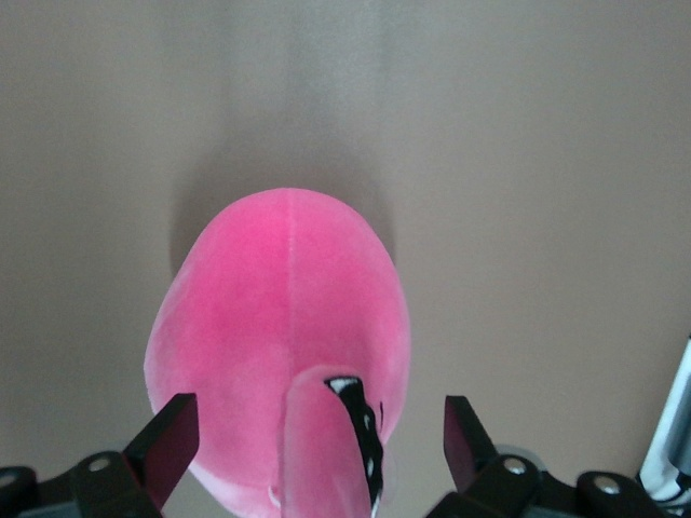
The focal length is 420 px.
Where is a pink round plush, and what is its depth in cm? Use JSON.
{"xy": [284, 302], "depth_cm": 17.4}
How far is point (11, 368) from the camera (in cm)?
30.6
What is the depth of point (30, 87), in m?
0.251
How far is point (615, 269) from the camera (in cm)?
31.8
